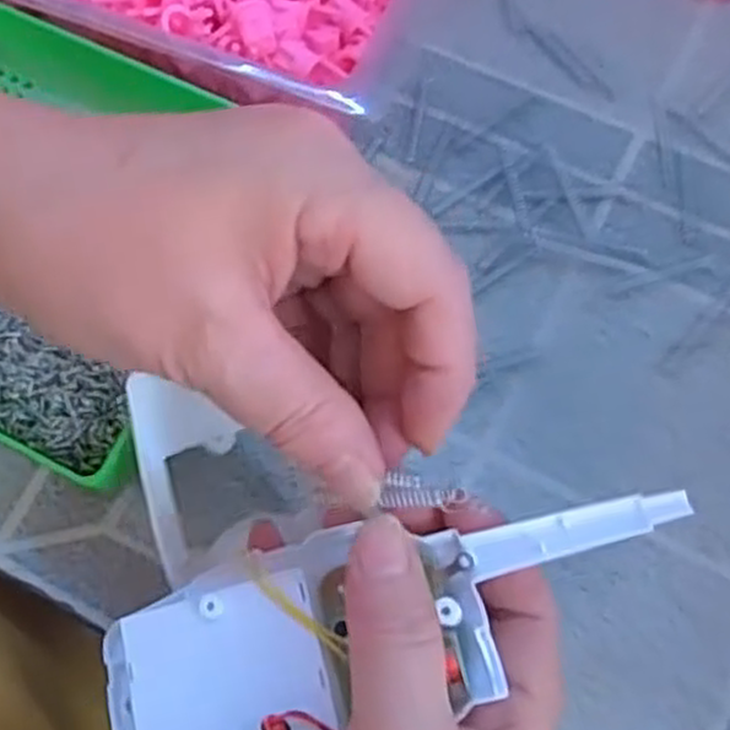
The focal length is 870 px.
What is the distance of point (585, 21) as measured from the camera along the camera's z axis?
0.377m

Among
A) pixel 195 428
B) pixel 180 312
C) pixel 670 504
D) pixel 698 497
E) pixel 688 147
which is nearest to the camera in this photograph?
pixel 180 312

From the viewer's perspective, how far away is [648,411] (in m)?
0.323

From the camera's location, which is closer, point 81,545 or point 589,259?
point 81,545

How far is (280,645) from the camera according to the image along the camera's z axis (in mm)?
231

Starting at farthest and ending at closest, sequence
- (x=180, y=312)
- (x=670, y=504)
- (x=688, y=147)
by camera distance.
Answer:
1. (x=688, y=147)
2. (x=670, y=504)
3. (x=180, y=312)

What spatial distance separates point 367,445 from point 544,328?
143 mm

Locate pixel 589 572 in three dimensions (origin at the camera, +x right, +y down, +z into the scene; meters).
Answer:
(0.077, 0.072, 0.306)

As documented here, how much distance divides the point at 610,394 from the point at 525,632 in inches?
4.56

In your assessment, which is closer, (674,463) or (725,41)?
(674,463)

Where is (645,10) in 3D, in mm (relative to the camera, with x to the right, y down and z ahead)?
(117, -148, 379)

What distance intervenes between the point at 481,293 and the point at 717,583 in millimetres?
131

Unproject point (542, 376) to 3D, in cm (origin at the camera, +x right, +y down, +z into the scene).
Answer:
(6.5, 0.5, 32.7)

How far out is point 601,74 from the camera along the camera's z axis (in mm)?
369

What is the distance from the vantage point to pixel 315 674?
0.744 ft

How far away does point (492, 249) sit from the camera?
0.342 m

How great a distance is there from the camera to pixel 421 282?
0.199 meters

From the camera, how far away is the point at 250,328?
0.633ft

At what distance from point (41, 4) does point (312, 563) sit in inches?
9.02

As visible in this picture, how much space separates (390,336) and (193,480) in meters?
0.127

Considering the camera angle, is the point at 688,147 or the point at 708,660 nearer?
the point at 708,660

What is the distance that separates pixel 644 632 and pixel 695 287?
12.9 cm

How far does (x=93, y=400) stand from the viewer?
295mm
